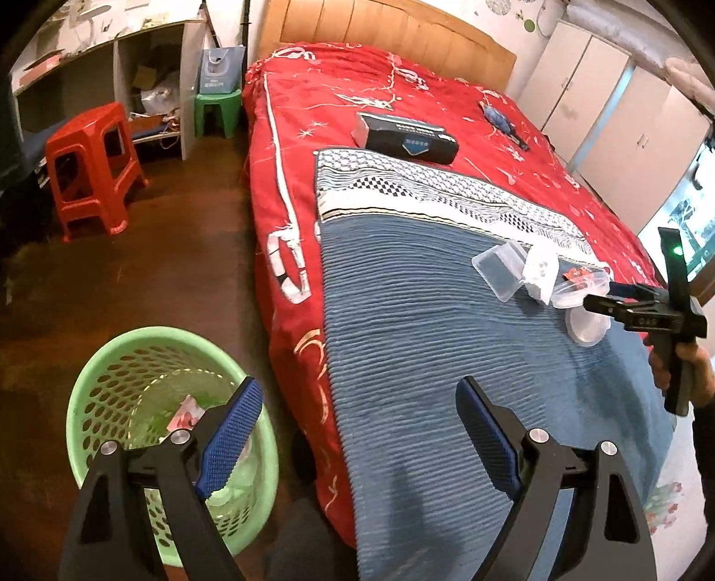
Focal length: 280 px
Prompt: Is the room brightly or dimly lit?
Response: Fairly bright, with darker floor areas

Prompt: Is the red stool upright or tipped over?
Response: Upright

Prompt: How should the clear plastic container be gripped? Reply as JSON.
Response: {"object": "clear plastic container", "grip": "by the sides", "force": "gentle", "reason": "thin plastic may bend or crack"}

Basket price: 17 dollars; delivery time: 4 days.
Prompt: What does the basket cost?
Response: The basket costs 17 dollars.

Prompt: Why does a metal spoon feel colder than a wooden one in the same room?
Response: Metal conducts heat away from your hand faster than wood does.

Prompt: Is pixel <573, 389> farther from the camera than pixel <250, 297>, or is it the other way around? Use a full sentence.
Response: Between pixel <573, 389> and pixel <250, 297>, the more distant from the lens is pixel <250, 297>.

